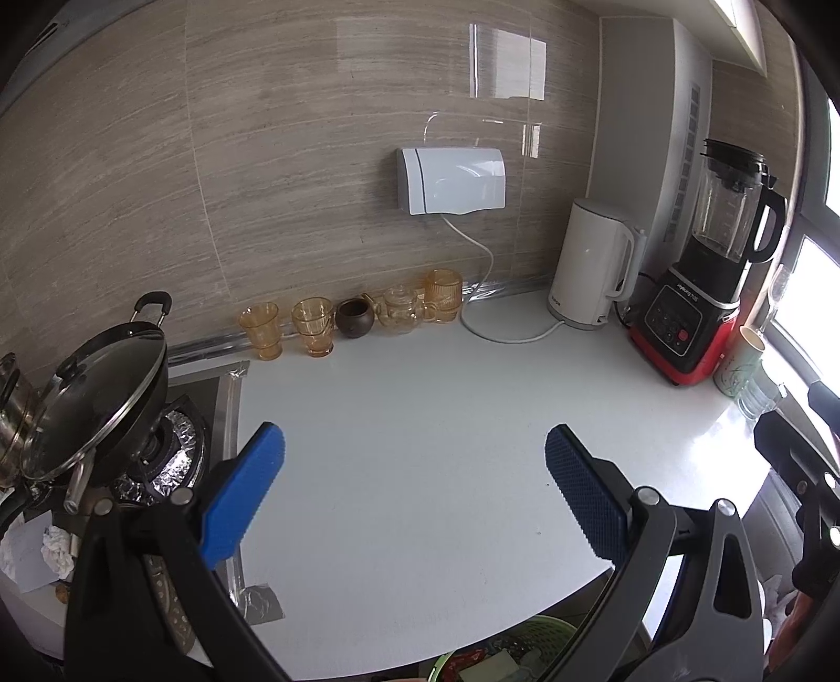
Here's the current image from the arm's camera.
From the camera's perspective, is 'to the left of the red blender' a wrong description of where the cup is?
Answer:
No.
Which word wrongly describes where the cup is relative to the white kettle, right or left?
Answer:
Right.
Swinging the camera right or left: which one points it more at the red blender?
Answer:
Right.
If a claw at its widest opening fit the white kettle with no room to spare, could it pick up the cup?
Answer:
Yes.
To hold on to the white kettle for as long as possible while panning, which way should the camera go, left or right?
Answer:
Right.
Would a photo of the white kettle taken from the same distance as one of the cup show it larger?
Answer:
Yes.
